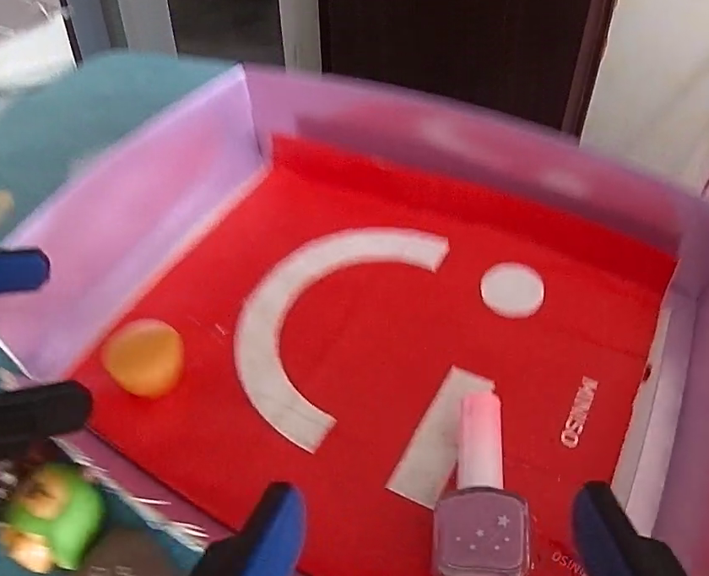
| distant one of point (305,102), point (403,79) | point (403,79) |
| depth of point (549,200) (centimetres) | 25 |
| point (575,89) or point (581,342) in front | point (581,342) |
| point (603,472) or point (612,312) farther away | point (612,312) |
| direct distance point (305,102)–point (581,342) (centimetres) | 21 |
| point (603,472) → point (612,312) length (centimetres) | 9 |
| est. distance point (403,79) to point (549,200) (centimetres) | 103 |
